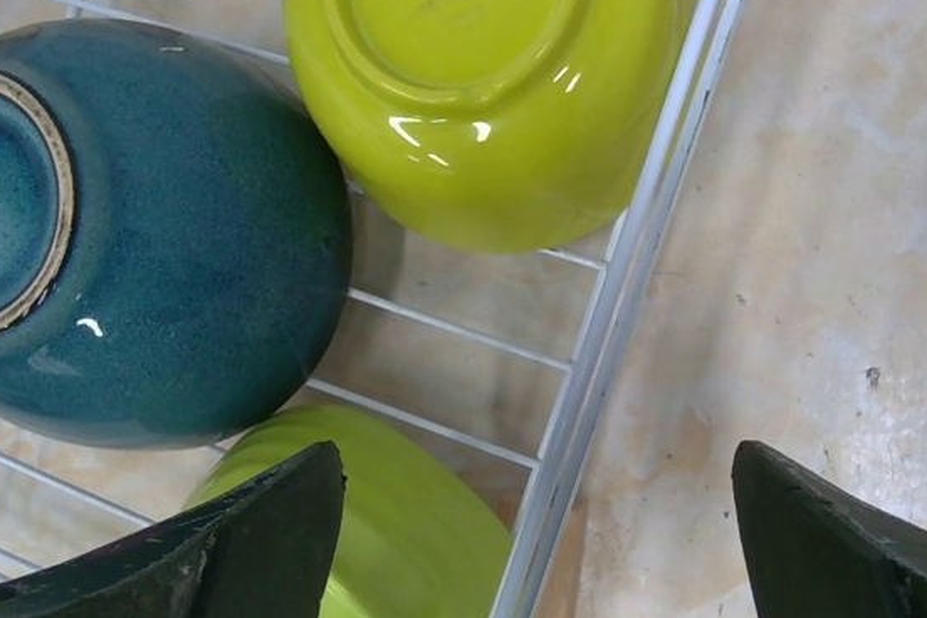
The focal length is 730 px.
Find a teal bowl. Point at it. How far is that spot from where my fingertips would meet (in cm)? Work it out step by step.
Where the fingertips would meet: at (536, 456), depth ≈ 14.9 cm
Teal bowl: at (98, 224), depth ≈ 15.7 cm
Ahead = object depth − fingertip depth = 15.7 − 14.9 = 0.8 cm
Right of the fingertips ≈ -9.6 cm
Down from the fingertips ≈ -4.9 cm
Straight-line distance = √(ahead² + right² + down²) = √(0.8² + (-9.6)² + (-4.9)²) = 10.8 cm
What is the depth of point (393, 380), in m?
0.240
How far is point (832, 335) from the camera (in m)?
0.215
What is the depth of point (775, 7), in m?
0.216
